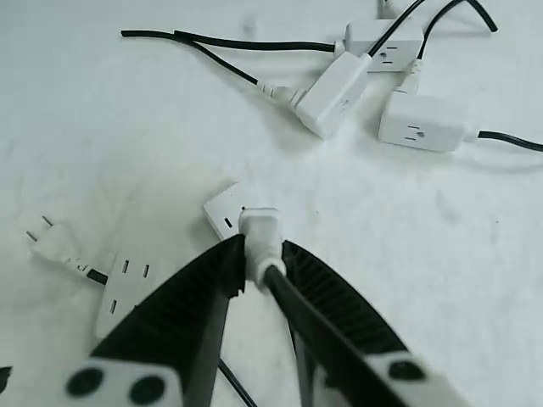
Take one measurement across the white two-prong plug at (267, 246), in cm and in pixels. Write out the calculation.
Real size ≈ 1.2 cm
Edges: (245, 249), (282, 245)
Apparent size = sqrt((282 - 245)^2 + (249 - 245)^2) = 37 px
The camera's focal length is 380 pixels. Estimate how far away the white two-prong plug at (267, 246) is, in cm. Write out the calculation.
Distance from the camera = focal length * real size / apparent size = 380 * 1.2 / 37 = 12.3 cm
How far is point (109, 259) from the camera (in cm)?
24.2
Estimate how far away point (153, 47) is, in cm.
30.4
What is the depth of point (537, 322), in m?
0.208
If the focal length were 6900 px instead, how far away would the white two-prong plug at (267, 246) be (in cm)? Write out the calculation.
Distance from the camera = focal length * real size / apparent size = 6900 * 1.2 / 37 = 223.8 cm
